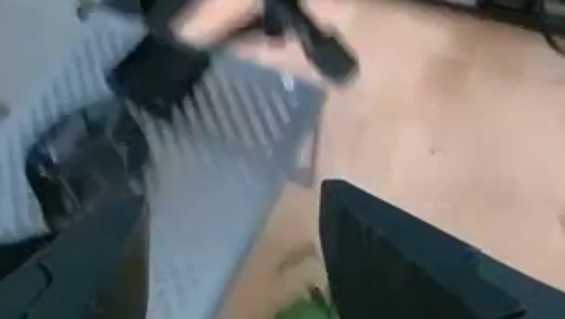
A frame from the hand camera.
Can you tell how much farther the camera is from point 536,263 than from point 241,113? (Unit: m) Leave out the unit. Answer: 0.112
How far does point 53,110 lie from the point of view of this shot? (Unit: m) Leave out the unit. Answer: 0.463
Depth reading at point 562,99? (Unit: m) Leave out the unit. Answer: 0.667
Of the two, point 449,44 and point 130,70, which is closest to the camera? Answer: point 130,70
So how far away from us is point 356,283 in this picture? (Unit: m) Leave out the unit. Answer: 0.095
Tell me the distance between point 562,99 and point 53,110. (Unit: m) Leave out the unit. Answer: 0.515
